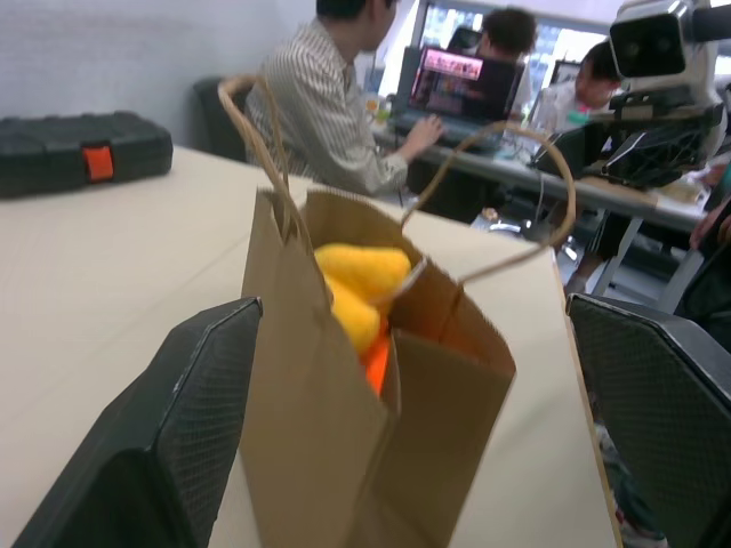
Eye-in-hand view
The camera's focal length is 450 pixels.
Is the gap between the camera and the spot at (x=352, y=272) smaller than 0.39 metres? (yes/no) yes
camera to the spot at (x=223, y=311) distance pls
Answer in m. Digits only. 0.087
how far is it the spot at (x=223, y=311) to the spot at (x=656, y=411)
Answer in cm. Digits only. 7.7
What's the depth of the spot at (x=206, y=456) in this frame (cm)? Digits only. 6.7
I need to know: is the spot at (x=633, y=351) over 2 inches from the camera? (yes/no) yes
